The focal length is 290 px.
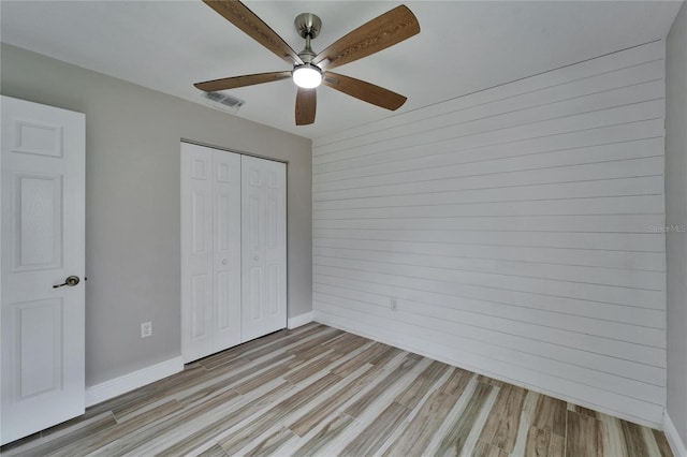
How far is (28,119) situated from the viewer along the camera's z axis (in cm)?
188

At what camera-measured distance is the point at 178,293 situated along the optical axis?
2713 mm

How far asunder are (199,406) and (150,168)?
1.96 m

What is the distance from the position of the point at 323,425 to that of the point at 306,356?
3.33 feet

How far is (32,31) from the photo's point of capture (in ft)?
5.89

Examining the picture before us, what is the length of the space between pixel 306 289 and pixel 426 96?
8.85 ft

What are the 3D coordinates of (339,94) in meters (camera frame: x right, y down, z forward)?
(-0.03, -1.21, 2.65)

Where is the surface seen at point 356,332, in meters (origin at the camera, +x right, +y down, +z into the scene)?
(0.16, 1.25, 3.53)

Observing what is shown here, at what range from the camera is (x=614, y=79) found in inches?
79.4

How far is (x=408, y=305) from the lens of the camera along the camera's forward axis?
3.07m

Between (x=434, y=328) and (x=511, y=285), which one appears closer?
(x=511, y=285)

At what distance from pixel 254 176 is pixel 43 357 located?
225 centimetres

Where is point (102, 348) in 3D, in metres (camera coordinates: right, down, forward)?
(-1.86, 0.93, 2.26)

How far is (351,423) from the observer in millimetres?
1997

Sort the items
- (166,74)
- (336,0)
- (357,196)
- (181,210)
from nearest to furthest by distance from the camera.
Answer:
(336,0)
(166,74)
(181,210)
(357,196)

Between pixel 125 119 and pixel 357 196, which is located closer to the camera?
pixel 125 119

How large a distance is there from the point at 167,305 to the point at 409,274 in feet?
7.63

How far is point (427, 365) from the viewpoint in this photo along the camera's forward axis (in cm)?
278

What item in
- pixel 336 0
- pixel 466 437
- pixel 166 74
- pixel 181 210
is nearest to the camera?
pixel 336 0

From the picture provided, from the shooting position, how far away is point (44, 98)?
2.03 metres

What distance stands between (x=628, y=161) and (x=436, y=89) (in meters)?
1.48

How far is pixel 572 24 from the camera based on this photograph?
5.74 ft

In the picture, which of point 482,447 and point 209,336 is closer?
point 482,447
